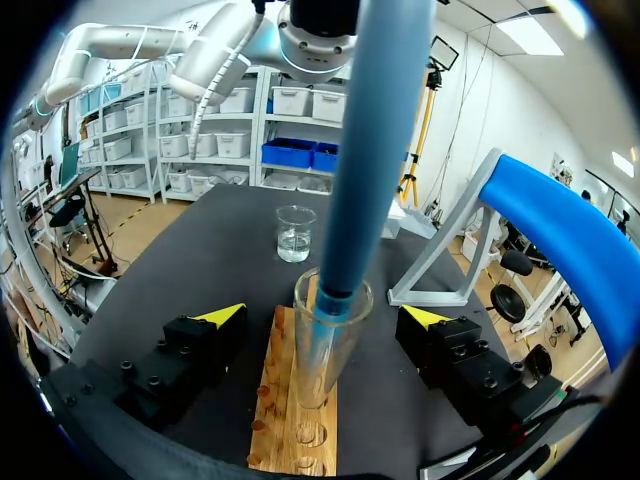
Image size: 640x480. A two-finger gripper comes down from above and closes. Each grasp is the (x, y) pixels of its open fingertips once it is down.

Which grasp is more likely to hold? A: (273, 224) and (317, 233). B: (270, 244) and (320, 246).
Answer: A

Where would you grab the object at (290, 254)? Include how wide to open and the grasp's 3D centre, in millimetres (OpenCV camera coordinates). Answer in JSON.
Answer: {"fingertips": [[269, 227], [319, 231]], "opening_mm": 87, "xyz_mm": [-51, -8, 362]}

